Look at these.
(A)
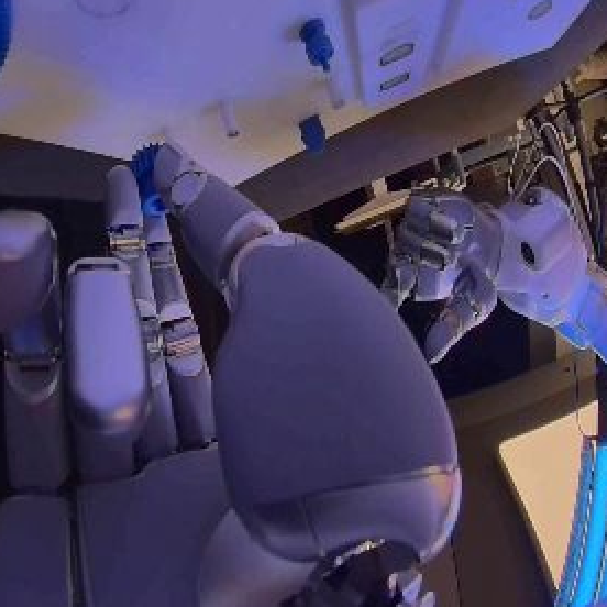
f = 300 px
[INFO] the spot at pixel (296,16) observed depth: 4.6 in
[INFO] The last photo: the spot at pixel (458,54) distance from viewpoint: 7.4 in
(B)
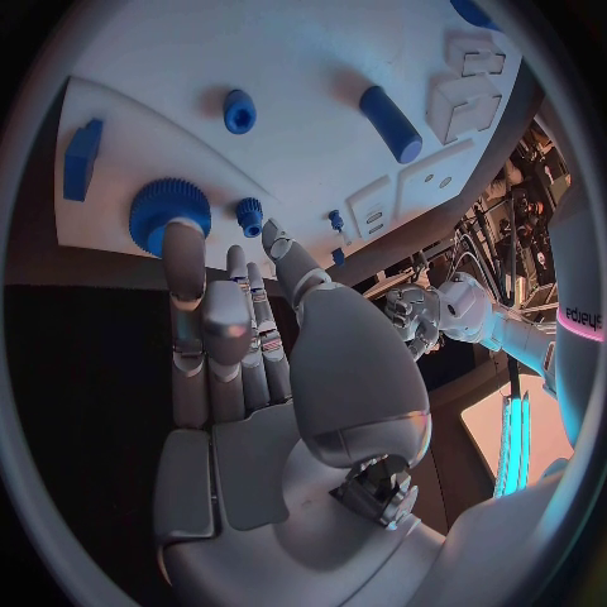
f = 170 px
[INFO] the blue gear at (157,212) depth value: 3.1 in
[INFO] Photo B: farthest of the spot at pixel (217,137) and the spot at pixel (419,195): the spot at pixel (419,195)
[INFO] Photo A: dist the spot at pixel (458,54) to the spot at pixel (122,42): 9.2 in
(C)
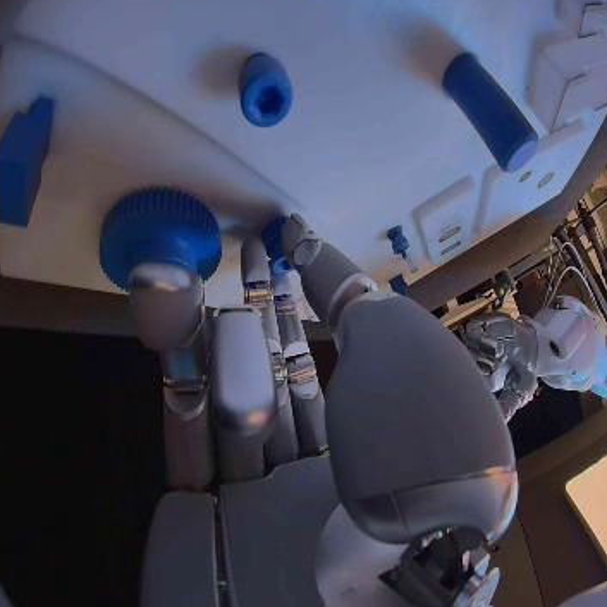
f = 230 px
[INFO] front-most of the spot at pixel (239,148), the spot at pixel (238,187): the spot at pixel (239,148)
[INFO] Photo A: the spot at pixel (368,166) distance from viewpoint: 18.9 in
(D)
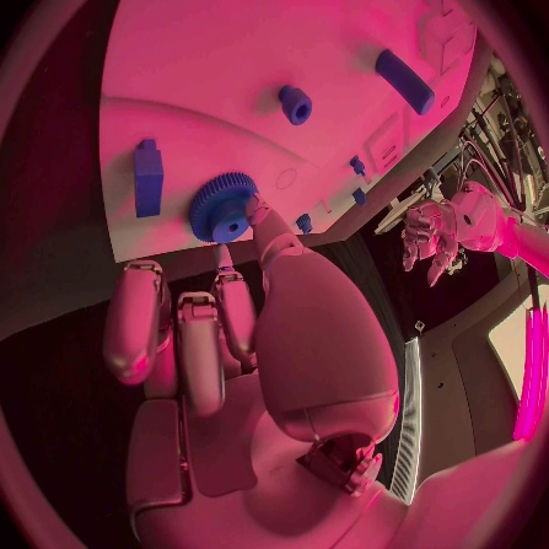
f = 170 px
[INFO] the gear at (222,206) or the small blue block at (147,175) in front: the small blue block
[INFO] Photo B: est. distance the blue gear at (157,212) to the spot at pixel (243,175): 2.4 in
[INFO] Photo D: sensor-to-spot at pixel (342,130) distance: 4.6 in
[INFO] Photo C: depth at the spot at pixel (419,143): 3.8 in
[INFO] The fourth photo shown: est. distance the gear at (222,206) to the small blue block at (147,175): 2.5 in
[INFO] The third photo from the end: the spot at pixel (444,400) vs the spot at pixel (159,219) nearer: the spot at pixel (159,219)
